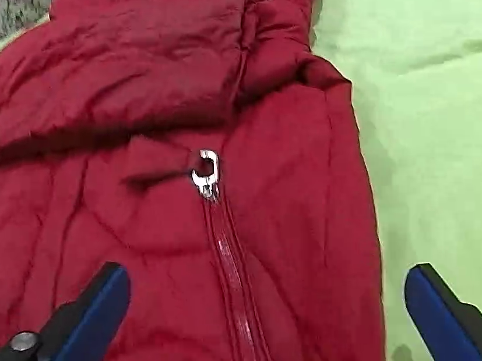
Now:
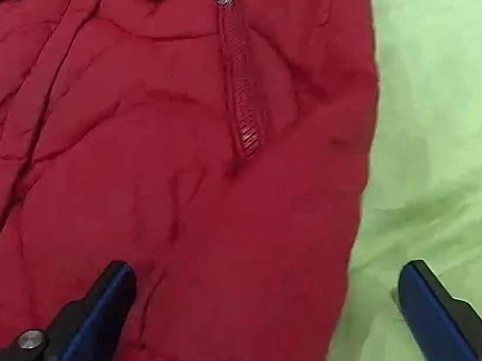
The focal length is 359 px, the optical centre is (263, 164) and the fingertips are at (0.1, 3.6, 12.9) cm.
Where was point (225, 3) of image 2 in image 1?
[210, 196]
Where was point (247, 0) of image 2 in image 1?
[234, 187]
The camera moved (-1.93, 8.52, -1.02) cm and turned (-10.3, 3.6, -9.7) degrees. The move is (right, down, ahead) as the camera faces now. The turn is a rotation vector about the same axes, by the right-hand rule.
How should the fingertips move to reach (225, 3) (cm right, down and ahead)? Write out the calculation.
Same point in image 1: (210, 196)
Lens distortion: too large to triangulate
Depth by eye ~ 22.0 cm
Right of the camera ~ -2.5 cm
Down from the camera ~ -10.7 cm
Offset = (right, down, depth) - fingertips = (-2.5, -10.7, 22.0) - (0.1, 3.6, 12.9) = (-2.6, -14.3, 9.1) cm
Would closing now pinch that exact spot? no
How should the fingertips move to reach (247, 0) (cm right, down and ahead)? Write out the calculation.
Same point in image 1: (234, 187)
Lens distortion: too large to triangulate
Depth by eye ~ 21.3 cm
Right of the camera ~ -1.0 cm
Down from the camera ~ -10.6 cm
Offset = (right, down, depth) - fingertips = (-1.0, -10.6, 21.3) - (0.1, 3.6, 12.9) = (-1.1, -14.2, 8.4) cm
Would closing now pinch that exact spot? no
